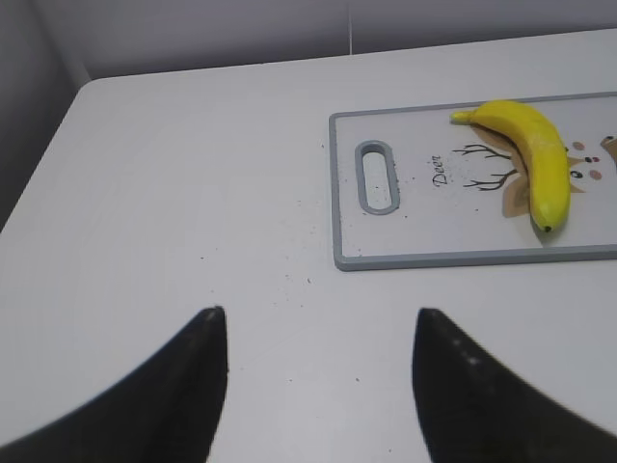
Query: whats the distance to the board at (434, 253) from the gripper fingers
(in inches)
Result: My estimate: 12.7 inches.
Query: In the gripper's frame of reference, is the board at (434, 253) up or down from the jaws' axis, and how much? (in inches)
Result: The gripper should go 4.2 inches down.
